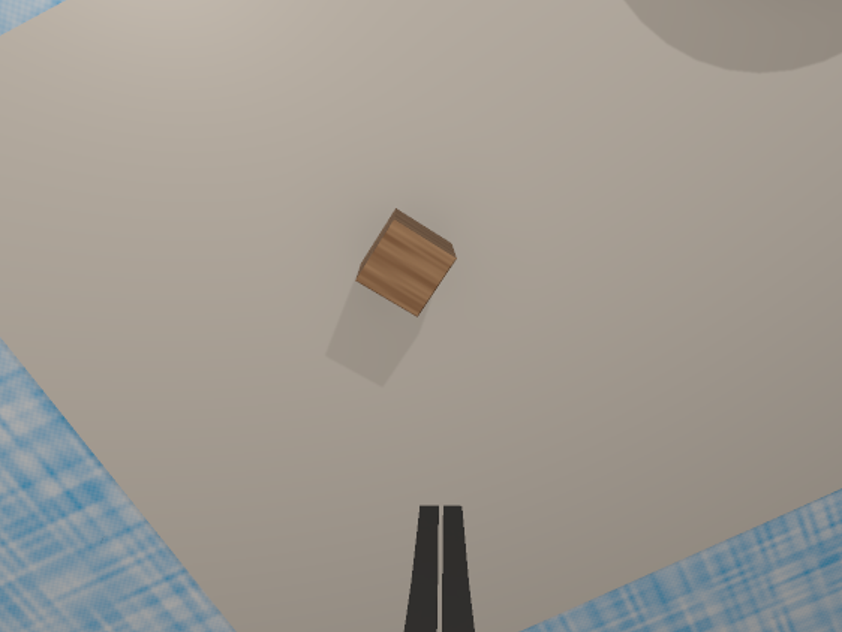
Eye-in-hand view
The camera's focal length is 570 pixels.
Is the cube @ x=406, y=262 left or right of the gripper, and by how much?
1.3 centimetres to the left.
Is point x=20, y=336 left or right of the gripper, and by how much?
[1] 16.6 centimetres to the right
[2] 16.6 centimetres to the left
[2] 16.6 centimetres to the left
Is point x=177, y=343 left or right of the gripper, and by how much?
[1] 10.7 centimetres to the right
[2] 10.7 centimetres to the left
[2] 10.7 centimetres to the left
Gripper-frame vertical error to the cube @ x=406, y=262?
1.8 centimetres up.
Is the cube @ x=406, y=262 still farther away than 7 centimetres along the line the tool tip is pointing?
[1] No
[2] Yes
[2] Yes
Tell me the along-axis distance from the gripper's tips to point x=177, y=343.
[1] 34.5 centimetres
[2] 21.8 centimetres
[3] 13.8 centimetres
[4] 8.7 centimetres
[3] 13.8 centimetres
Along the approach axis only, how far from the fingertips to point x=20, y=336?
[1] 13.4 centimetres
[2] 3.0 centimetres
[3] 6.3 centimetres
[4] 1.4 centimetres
[1] 13.4 centimetres
